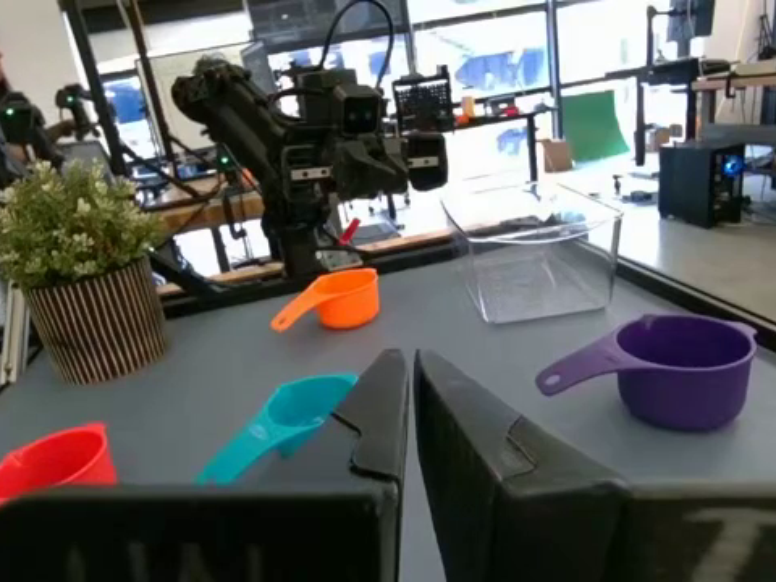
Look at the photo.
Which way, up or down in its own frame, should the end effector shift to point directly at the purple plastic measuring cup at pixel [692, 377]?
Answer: Down.
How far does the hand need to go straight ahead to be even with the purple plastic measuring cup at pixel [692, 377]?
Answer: 8.2 inches.
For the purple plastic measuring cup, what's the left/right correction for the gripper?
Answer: 7.9 inches right.
